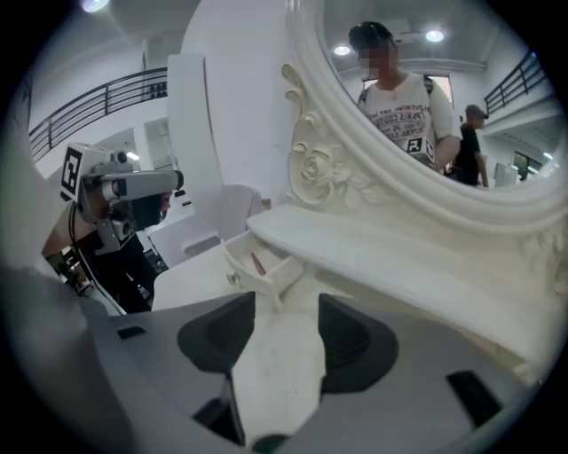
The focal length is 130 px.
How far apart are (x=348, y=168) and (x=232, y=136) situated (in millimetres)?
594

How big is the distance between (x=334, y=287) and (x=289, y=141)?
35.3 cm

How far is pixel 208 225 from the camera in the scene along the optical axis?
34.81 inches

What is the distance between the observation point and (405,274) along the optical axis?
0.384ft

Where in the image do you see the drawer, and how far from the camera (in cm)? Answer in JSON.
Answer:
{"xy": [277, 270], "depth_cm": 18.7}

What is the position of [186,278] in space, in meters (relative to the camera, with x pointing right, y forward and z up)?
(-0.250, 0.280, -0.130)

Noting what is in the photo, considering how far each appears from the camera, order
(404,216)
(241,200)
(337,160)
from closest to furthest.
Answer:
(404,216) → (337,160) → (241,200)

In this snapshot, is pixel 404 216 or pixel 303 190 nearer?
pixel 404 216

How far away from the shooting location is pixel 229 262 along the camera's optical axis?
21.9cm

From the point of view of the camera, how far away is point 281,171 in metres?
0.384

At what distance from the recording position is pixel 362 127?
0.482 feet

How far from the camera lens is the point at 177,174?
130mm

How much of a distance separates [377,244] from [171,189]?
28.7cm

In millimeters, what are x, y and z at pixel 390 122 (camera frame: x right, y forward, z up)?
(148, 132, 149)

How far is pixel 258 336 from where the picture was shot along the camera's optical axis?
0.163 metres

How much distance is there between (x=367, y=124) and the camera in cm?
14.1

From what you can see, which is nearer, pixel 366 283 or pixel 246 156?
pixel 366 283

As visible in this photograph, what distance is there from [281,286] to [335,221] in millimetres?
158
